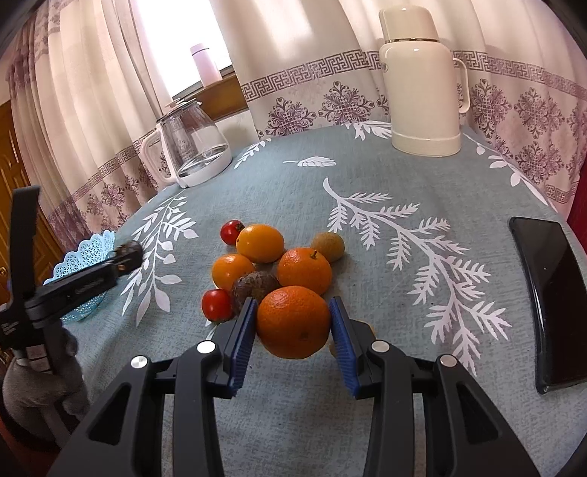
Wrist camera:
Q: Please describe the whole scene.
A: A black gripper holds a round orange fruit above a table with a grey leaf-patterned cover. Other fruits and vegetables are grouped behind it, with a glass jug, a cream-coloured thermos-like container and a dark phone-like device around them. Patterned curtains hang in front of a bright window in the background.
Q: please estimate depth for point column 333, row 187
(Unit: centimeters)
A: About 28.7 centimetres.
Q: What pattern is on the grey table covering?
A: White leafy branches
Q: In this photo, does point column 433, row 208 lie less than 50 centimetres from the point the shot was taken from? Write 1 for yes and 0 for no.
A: 1
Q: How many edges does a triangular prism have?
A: A triangular prism has nine edges.
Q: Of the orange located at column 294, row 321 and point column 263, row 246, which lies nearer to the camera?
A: The orange located at column 294, row 321.
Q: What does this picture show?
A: It shows a black gripper with an orange fruit between its fingers over a table with more produce on it.
